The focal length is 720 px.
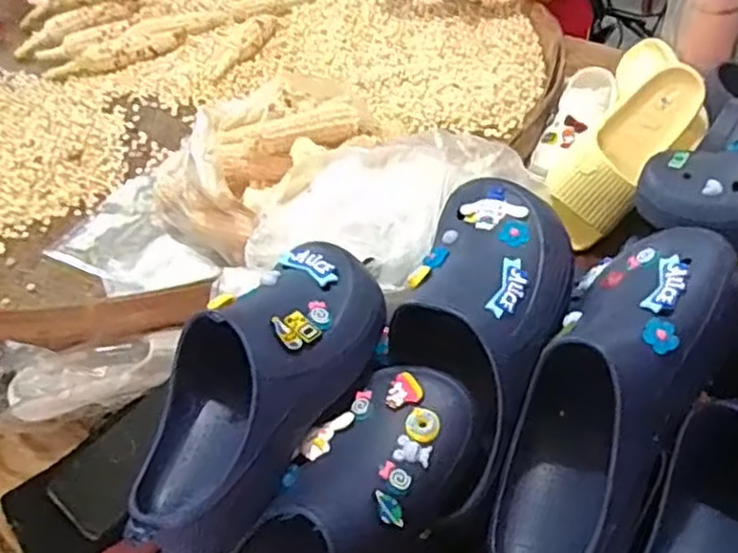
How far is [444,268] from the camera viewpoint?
601 millimetres

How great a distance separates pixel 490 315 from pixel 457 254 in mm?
83

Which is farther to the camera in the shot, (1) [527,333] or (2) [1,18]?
(2) [1,18]

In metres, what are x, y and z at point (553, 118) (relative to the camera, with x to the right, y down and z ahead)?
(0.249, -0.212, 0.967)

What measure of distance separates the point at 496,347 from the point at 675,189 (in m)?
0.350

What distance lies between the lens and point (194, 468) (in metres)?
0.507

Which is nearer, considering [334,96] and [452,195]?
[452,195]

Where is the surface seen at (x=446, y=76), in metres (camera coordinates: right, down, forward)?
(0.125, -0.317, 1.147)

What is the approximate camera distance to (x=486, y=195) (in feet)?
2.087

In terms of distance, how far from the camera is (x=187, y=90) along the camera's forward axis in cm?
119.9

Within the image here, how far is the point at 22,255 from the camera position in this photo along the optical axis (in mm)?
953

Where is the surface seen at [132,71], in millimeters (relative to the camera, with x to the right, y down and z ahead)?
(-409, -356, 1266)

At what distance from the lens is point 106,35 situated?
4.405 ft

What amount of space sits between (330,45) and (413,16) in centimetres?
17.2

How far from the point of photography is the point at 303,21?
4.356ft

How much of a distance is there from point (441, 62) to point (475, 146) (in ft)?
1.837

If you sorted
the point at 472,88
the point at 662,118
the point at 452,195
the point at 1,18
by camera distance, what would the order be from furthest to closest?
1. the point at 1,18
2. the point at 472,88
3. the point at 662,118
4. the point at 452,195

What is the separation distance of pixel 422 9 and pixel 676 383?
3.356 feet

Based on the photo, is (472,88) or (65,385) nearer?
(65,385)

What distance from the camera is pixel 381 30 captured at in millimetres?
1301

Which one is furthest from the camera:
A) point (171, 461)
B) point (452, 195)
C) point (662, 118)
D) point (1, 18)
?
point (1, 18)

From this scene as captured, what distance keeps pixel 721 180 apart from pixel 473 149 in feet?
0.849

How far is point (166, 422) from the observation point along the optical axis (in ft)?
1.698
